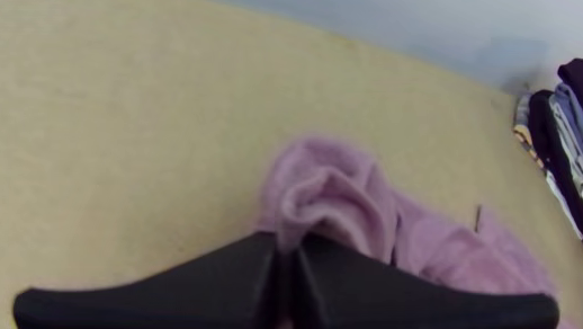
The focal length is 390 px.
Query: Camera-to-pixel (x=529, y=272) range?
a) 388mm b) 728mm
Result: a)
Query: If I'm looking through this camera, how far away is pixel (x=62, y=144)?
a) 227mm b) 490mm c) 105mm
Result: a)
Query: Estimate how far pixel (x=15, y=197) lies from pixel (x=62, y=144) in the physical scene.
a) 284mm b) 159mm c) 50mm d) 89mm
Result: c)
Query: which one is more distant pixel (x=15, y=197) or pixel (x=158, y=50)
a) pixel (x=158, y=50) b) pixel (x=15, y=197)
Result: a)
Query: Estimate how far from the lens pixel (x=77, y=165) is.
a) 57mm b) 91mm c) 227mm d) 143mm
Result: c)
Query: What's the additional depth of pixel (x=307, y=56) compared with pixel (x=64, y=72)?
a) 142mm b) 70mm
Result: a)
Query: Now find how far pixel (x=158, y=50) is from pixel (x=307, y=56).
a) 284mm b) 158mm
Result: b)
